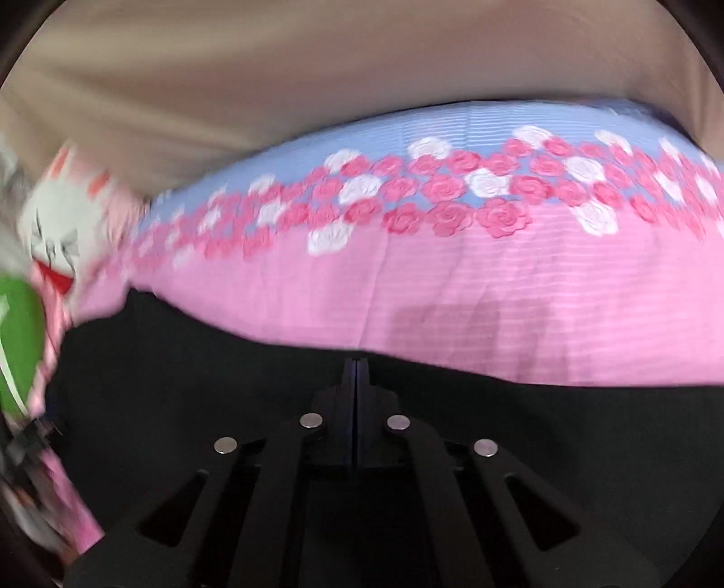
how far the spot at pixel 226,246 from the spot at pixel 227,176
I need it in millimeters. Roughly is fine. -> 176
What distance separates the spot at pixel 251,442 from the camera? I need it in millimeters. Roughly is fine. -> 66
Tell me the distance between the camera and the spot at pixel 241,120. I need it in millimeters. Roughly is fine. -> 317
Can you tell if the spot at pixel 227,176 is more than 200 millimeters away from the camera? -> yes
How far away from the viewer does the spot at pixel 281,217 sit? I need it in millimeters. Roughly is fine. -> 215
Pick the farther one: the spot at pixel 226,246 or the spot at pixel 331,91. -> spot at pixel 331,91
How far are the spot at pixel 251,442 and the spot at pixel 481,236 from each other? I need it in millimeters. Roughly is fine. -> 139
Report the point-to-point distance between the spot at pixel 241,120 and the spot at pixel 281,217. I need it in millimeters. Roughly is fine. -> 238
